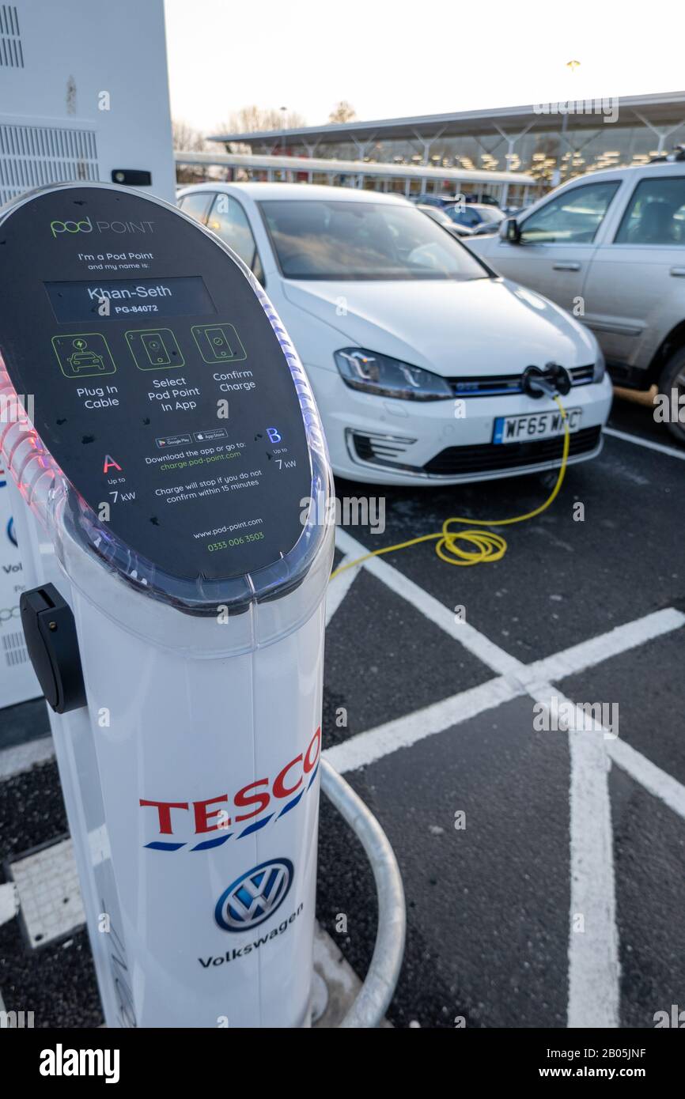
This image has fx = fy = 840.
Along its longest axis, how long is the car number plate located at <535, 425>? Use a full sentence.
The maximum extent of the car number plate located at <535, 425> is roughly 0.47 metres.

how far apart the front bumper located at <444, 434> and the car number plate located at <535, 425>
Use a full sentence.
The actual distance between the front bumper located at <444, 434> and the car number plate located at <535, 425> is close to 0.55 metres.

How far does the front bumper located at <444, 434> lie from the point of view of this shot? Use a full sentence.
In this image, the depth of the front bumper located at <444, 434> is roughly 4.32 metres.

